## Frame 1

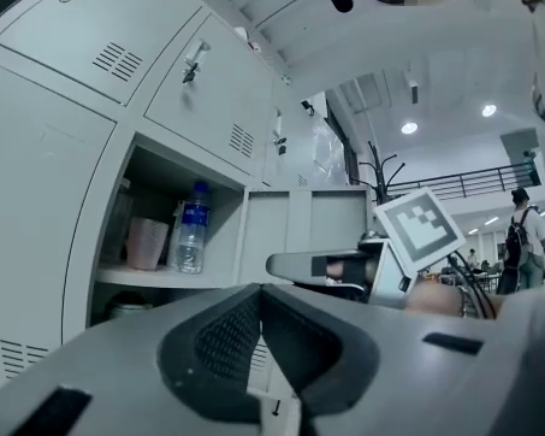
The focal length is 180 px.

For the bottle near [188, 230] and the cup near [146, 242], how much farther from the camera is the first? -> 11.4cm
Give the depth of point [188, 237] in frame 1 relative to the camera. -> 40.5cm
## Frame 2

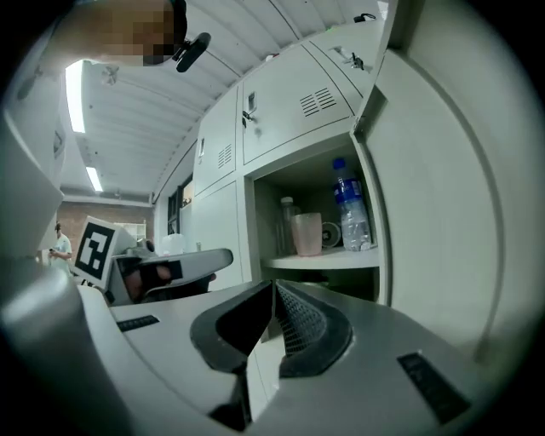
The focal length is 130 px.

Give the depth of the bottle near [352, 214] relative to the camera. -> 26.9cm
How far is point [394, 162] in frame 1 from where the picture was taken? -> 571.6cm
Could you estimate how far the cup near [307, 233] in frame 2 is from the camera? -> 29.9cm
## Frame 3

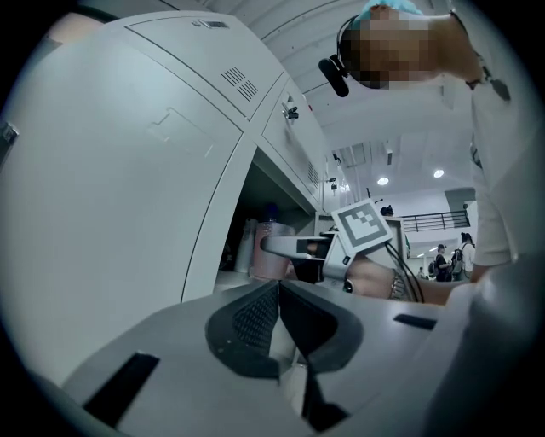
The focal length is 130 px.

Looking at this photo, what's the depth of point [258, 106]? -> 19.0cm
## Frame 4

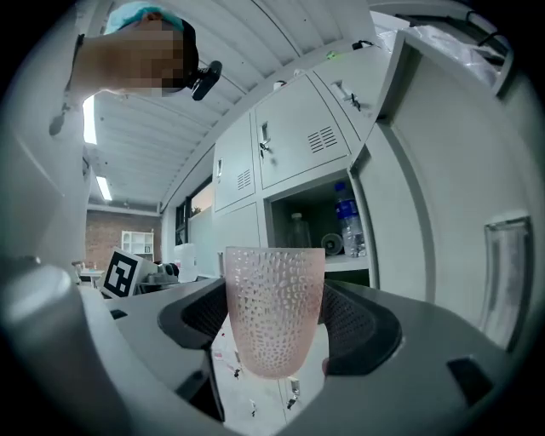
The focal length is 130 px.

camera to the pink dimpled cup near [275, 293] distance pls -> 6.6cm
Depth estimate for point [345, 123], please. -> 25.4cm
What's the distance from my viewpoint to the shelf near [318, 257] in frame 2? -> 26.0cm
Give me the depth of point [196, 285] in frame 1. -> 33.6cm
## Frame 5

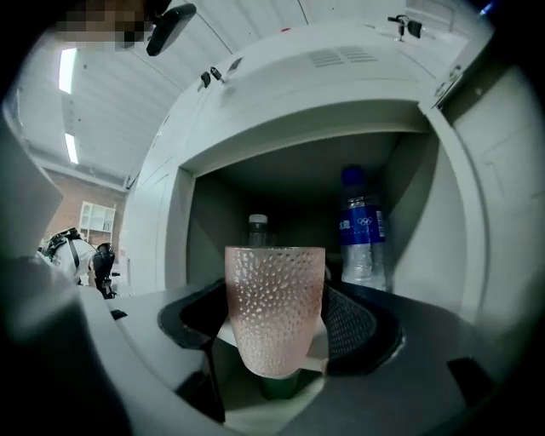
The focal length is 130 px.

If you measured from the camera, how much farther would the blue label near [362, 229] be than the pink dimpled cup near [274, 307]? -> 7.5cm
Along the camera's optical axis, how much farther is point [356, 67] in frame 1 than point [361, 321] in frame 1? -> 104.0cm
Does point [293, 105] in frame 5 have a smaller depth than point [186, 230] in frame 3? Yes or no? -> yes
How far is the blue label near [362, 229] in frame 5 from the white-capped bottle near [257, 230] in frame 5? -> 17.9cm
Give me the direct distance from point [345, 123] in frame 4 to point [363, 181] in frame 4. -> 16.9cm
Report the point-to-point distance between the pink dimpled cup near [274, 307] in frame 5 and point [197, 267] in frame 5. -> 13.7cm
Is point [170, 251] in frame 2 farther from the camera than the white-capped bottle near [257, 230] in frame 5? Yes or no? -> yes
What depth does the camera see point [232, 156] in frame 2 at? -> 33.9cm
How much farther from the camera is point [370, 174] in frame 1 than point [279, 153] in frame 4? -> 539.9cm
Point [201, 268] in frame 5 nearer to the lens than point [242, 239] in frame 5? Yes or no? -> yes
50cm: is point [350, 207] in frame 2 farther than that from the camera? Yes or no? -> no
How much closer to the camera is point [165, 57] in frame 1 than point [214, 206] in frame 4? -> 33.6cm
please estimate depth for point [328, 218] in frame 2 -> 44.9cm
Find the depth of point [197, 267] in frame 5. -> 15.5cm
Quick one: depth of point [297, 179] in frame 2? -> 37.9cm
